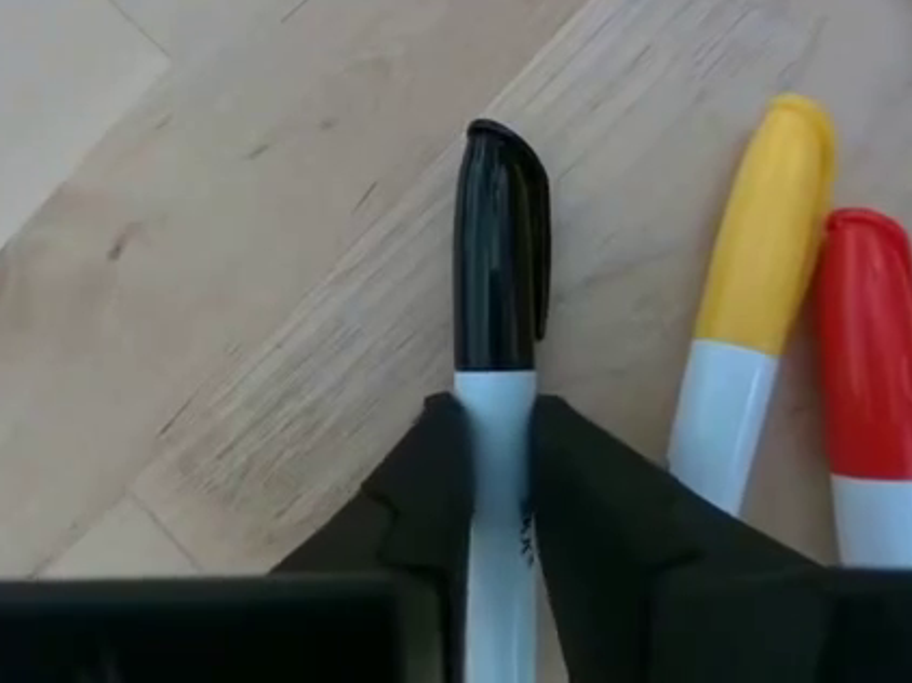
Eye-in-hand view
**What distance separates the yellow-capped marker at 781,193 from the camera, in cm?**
Approx. 9.4 cm

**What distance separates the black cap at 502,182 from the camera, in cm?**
Approx. 9.8 cm

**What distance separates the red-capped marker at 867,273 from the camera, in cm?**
Approx. 9.2 cm

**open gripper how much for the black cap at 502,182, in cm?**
Approx. 1.4 cm

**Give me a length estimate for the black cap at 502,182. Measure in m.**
Approx. 0.034 m

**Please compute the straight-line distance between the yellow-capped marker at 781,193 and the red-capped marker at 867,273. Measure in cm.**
Approx. 1.5 cm

